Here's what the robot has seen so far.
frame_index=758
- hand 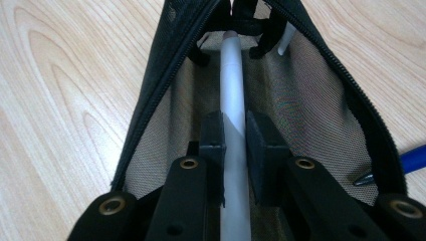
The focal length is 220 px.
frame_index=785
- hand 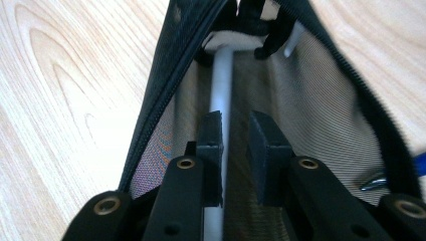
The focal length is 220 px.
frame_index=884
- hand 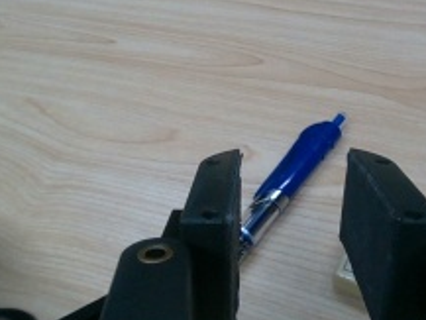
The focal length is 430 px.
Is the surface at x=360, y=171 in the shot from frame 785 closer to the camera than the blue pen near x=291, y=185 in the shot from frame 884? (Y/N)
Y
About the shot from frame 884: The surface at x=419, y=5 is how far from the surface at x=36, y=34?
about 24.5 cm
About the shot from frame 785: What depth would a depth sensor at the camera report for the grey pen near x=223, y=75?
about 13.3 cm
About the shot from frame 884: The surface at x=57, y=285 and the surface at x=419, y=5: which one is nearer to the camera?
the surface at x=57, y=285
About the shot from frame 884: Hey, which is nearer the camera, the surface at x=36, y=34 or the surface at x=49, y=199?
the surface at x=49, y=199
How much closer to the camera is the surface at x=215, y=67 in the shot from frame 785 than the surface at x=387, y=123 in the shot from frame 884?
5.5 cm
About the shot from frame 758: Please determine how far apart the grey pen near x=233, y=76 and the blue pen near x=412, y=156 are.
about 11.9 cm
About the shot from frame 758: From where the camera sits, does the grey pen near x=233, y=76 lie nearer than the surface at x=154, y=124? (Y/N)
Y
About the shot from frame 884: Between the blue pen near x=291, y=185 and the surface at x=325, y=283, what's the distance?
about 4.2 cm
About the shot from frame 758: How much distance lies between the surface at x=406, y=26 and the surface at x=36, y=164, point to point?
about 28.5 cm
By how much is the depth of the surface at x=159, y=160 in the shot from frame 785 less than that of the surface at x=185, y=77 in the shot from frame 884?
11.2 cm
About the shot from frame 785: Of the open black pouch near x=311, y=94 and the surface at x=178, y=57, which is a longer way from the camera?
the open black pouch near x=311, y=94
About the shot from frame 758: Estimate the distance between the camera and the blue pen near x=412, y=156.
about 13.0 cm
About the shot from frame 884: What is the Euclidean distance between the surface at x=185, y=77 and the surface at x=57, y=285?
about 12.7 cm
